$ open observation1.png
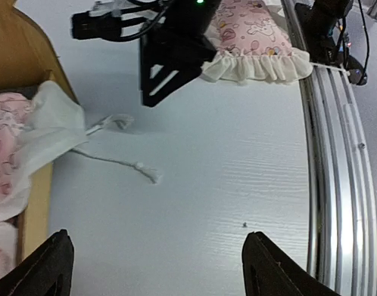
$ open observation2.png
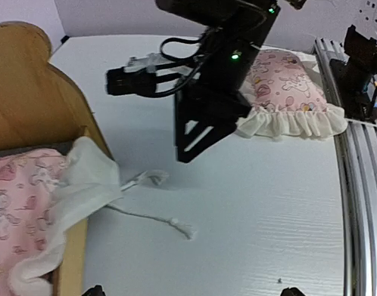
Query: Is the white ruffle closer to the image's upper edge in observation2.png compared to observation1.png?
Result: no
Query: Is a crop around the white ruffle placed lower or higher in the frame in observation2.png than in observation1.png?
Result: lower
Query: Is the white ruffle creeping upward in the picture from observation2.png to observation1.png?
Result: yes
